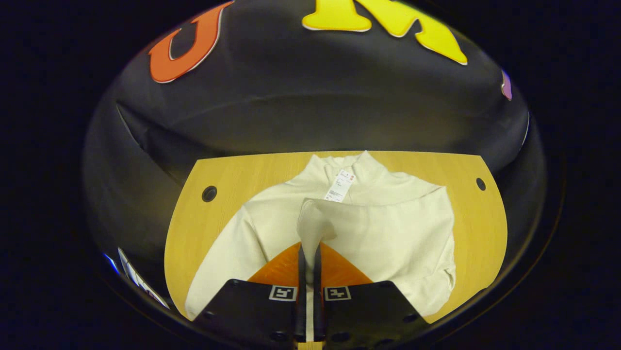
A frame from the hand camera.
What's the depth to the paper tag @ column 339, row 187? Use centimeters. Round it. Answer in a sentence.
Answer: The camera sees the paper tag @ column 339, row 187 at a depth of 33cm.
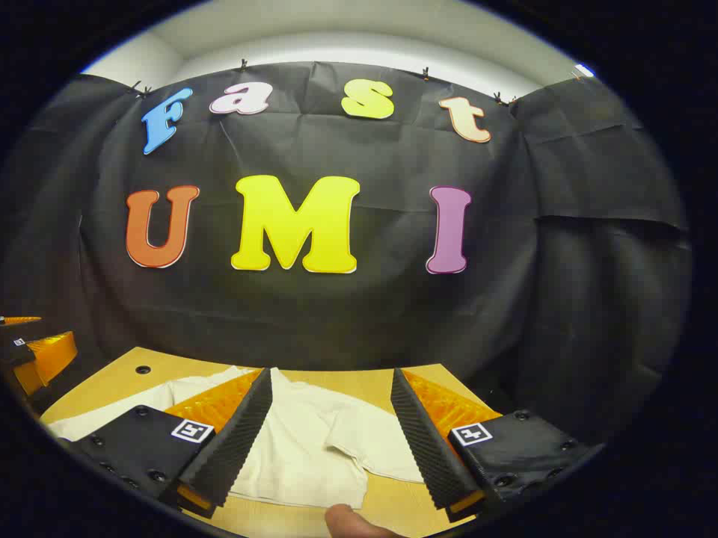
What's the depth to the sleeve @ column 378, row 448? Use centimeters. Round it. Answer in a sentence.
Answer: The camera sees the sleeve @ column 378, row 448 at a depth of 36cm.
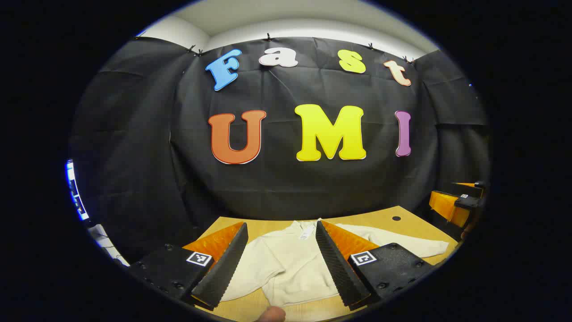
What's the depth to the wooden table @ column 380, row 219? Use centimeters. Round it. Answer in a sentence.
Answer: The camera sees the wooden table @ column 380, row 219 at a depth of 57cm.
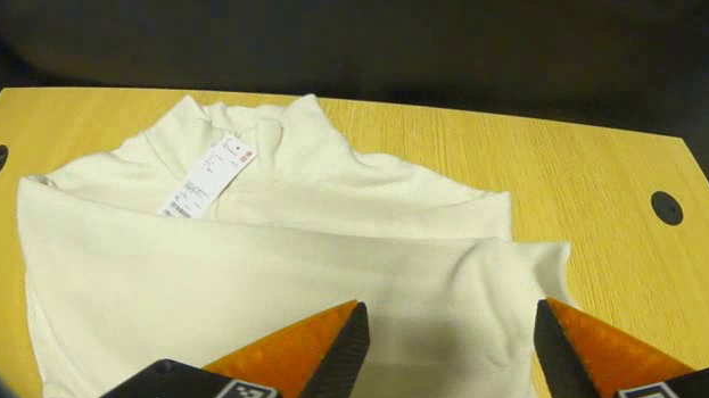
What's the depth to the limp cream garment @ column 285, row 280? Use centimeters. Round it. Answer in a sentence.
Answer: The camera sees the limp cream garment @ column 285, row 280 at a depth of 26cm.
